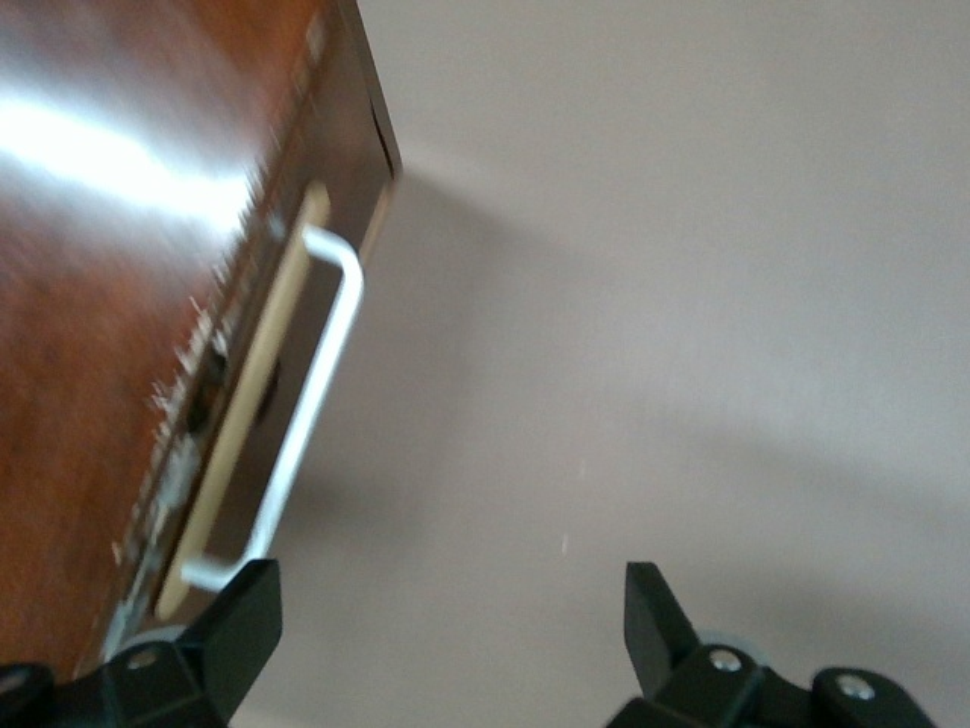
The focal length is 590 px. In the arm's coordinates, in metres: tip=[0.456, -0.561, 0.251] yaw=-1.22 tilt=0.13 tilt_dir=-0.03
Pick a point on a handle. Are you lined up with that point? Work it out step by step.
Handle: pixel (203, 572)
Where the gripper would land: (459, 470)
Gap right in the image ≈ -0.114 m
Gap up in the image ≈ -0.023 m
Image right, in the arm's axes = (cos(yaw), sin(yaw)) = (cos(-1.22), sin(-1.22)) = (0.344, -0.939)
Image up, in the arm's axes = (-sin(yaw), cos(yaw)) = (0.939, 0.344)
Move = gap right * image right + gap up * image up = -0.114 * (0.344, -0.939) + (-0.023) * (0.939, 0.344) = (-0.061, 0.099) m
Goal = tip + move = (0.456, -0.561) + (-0.061, 0.099) = (0.395, -0.462) m
Length of the move = sqrt((-0.061)^2 + 0.099^2) = 0.116 m
Lined up (within 0.02 m)? 0.116 >= 0.02, so no
